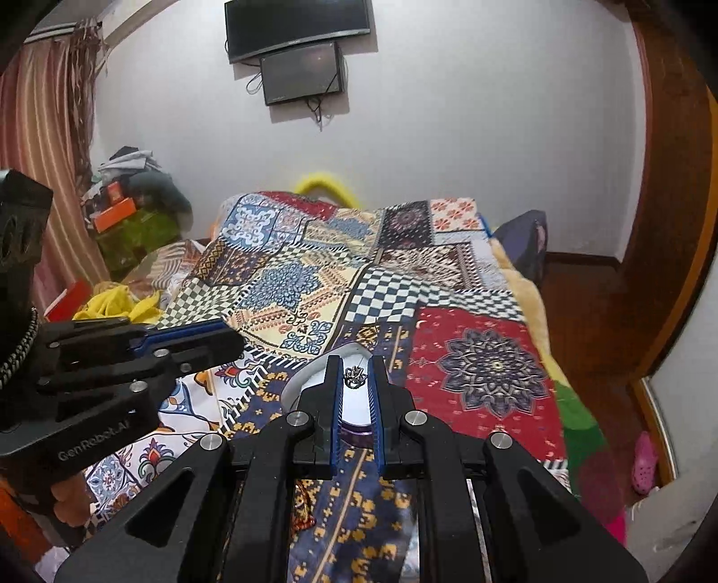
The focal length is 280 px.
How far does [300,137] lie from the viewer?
4.068ft

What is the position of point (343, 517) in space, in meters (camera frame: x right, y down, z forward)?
(-0.004, 0.156, 0.150)

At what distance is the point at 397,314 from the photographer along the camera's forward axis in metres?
0.330

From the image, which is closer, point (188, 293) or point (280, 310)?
point (280, 310)

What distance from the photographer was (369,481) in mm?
171

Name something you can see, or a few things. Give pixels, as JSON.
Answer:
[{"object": "ornate ring", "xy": [354, 376]}]

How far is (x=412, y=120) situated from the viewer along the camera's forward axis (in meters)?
1.117

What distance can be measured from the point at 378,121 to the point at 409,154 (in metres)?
0.231

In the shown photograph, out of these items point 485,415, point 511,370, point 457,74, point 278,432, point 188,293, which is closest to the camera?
point 278,432

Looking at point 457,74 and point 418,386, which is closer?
point 418,386

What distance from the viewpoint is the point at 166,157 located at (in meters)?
1.327

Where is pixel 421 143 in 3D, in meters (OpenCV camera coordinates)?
(0.350, -0.754, 1.181)

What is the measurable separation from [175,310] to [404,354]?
0.464 meters

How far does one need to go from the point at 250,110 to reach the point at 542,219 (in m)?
1.587

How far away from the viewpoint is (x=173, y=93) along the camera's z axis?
1.070 meters

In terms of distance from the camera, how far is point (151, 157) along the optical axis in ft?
4.074

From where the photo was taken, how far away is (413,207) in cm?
73.3

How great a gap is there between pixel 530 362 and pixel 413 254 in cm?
40.7
